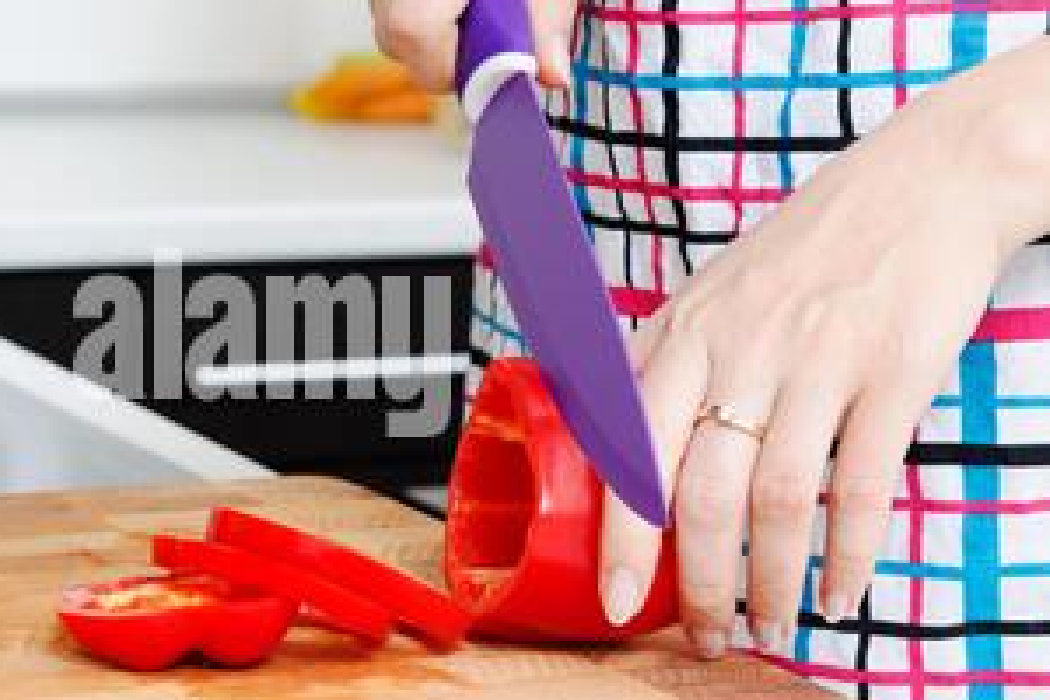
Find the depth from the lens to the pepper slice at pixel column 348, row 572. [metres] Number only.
1.408
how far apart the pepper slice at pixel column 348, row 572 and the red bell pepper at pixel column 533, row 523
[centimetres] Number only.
6.1
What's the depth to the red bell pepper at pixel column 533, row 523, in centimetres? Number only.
140.8
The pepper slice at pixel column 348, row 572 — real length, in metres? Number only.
0.088
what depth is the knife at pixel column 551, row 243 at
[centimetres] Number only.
135.8
